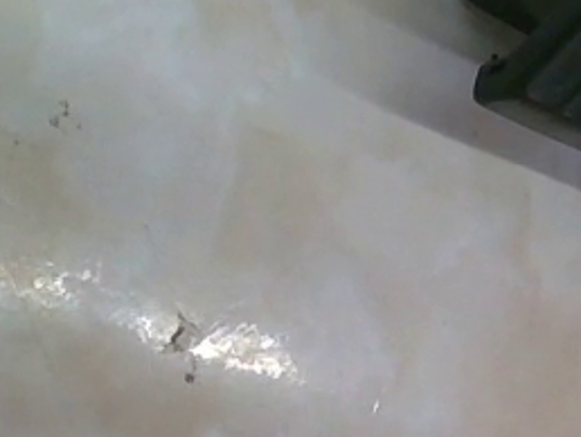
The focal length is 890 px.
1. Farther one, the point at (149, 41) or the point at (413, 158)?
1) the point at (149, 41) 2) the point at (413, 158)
2) the point at (413, 158)
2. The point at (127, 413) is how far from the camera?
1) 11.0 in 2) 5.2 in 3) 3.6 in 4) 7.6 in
2) 5.2 in
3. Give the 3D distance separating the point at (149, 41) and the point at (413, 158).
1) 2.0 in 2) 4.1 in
1) 2.0 in
